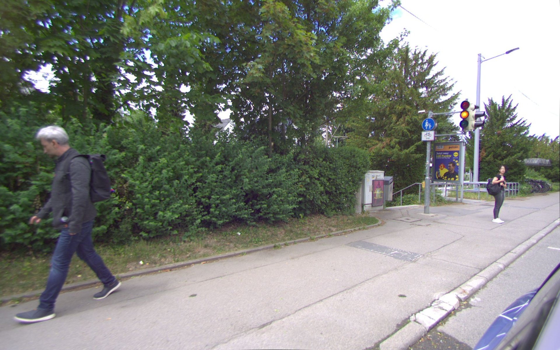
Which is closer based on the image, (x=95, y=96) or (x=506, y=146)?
(x=95, y=96)

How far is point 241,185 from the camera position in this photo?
19.4 ft

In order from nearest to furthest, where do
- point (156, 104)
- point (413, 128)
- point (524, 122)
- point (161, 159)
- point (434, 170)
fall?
point (161, 159), point (156, 104), point (413, 128), point (434, 170), point (524, 122)

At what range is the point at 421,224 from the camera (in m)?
8.02

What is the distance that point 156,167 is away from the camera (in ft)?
15.9

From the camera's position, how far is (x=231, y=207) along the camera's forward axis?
583cm

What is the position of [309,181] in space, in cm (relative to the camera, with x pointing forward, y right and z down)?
(755, 86, 25)

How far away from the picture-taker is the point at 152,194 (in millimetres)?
4899

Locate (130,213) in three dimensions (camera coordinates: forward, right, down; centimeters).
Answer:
(498, -251, 69)

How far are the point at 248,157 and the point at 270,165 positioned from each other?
1.92 ft

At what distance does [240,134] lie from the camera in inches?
282

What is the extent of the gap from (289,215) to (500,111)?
71.1 ft

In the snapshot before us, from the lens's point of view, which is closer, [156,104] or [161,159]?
[161,159]

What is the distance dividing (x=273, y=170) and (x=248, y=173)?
1.58 m

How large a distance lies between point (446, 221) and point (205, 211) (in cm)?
694

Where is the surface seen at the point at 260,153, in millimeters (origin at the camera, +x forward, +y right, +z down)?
(6754, -380, -401)

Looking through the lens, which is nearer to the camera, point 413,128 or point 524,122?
point 413,128

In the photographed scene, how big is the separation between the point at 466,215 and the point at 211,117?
8633 mm

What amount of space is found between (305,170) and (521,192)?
1971 cm

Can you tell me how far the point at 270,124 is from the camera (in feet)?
23.7

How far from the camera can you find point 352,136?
15.4 metres

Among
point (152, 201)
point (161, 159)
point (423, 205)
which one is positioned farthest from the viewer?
point (423, 205)

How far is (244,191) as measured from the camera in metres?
5.91
